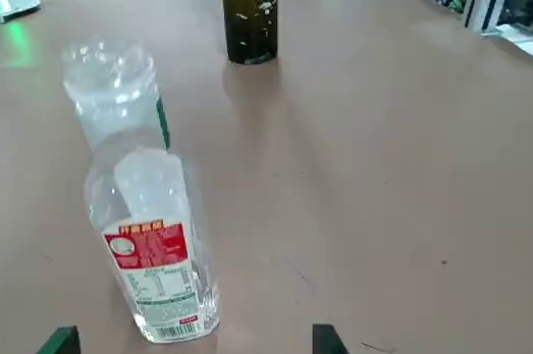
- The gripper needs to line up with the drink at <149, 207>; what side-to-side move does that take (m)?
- Left by 0.03 meters
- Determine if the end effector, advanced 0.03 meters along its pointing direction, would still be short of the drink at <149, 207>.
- Yep
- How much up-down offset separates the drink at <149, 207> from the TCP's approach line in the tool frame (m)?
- Up by 0.04 meters
